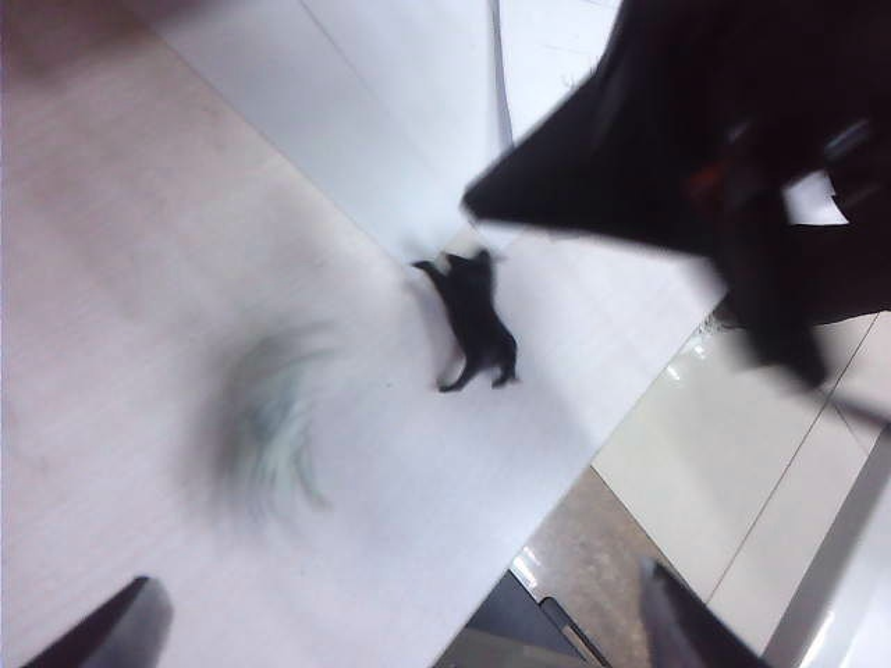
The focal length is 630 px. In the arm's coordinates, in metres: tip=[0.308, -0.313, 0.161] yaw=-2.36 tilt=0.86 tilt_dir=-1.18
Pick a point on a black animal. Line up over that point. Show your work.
Black animal: at (465, 288)
Spot straight below the gripper: (266, 542)
Error right in the picture ≈ 0.068 m
Error up in the picture ≈ 0.100 m
Picture right, in the arm's axes = (cos(yaw), sin(yaw)) = (cos(-2.36), sin(-2.36)) = (-0.710, -0.704)
Picture up, in the arm's axes = (-sin(yaw), cos(yaw)) = (0.704, -0.710)
Move = error right × picture right + error up × picture up = 0.068 × (-0.710, -0.704) + 0.100 × (0.704, -0.710) = (0.022, -0.119) m
Target = tip + move = (0.308, -0.313) + (0.022, -0.119) = (0.330, -0.432) m
Distance to move = √(0.022² + (-0.119)²) = 0.121 m
Already lined up (within 0.02 m)? 0.121 ≥ 0.02, so no
